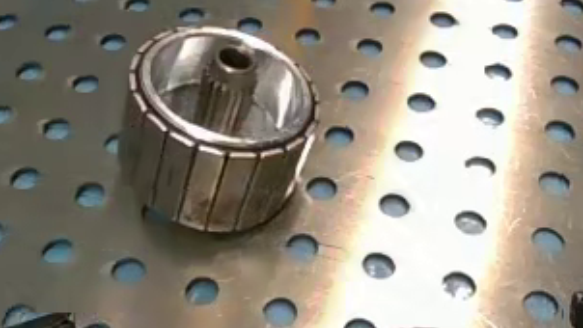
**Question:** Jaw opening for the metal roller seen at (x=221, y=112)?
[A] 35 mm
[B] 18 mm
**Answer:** A

